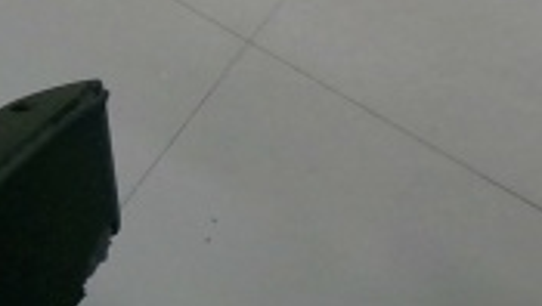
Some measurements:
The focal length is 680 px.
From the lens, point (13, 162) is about 7.5 centimeters away.
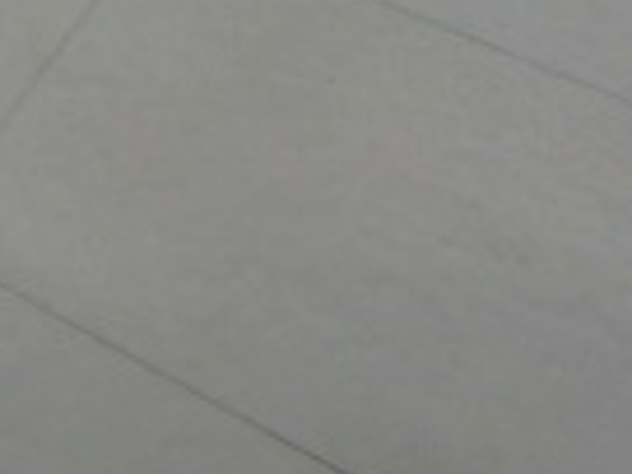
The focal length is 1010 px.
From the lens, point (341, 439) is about 17.8 centimeters away.
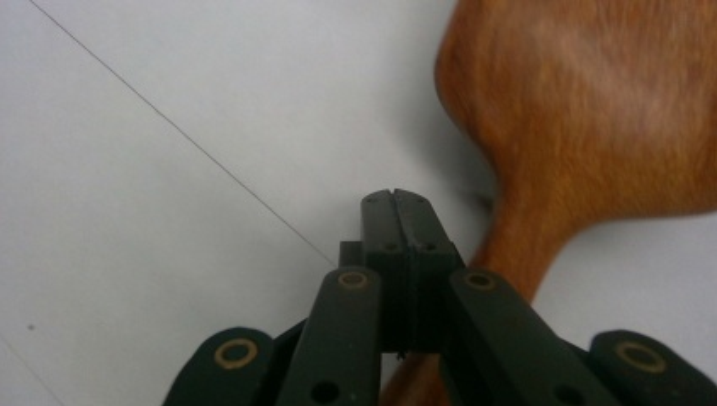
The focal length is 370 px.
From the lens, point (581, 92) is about 8.3 centimeters away.
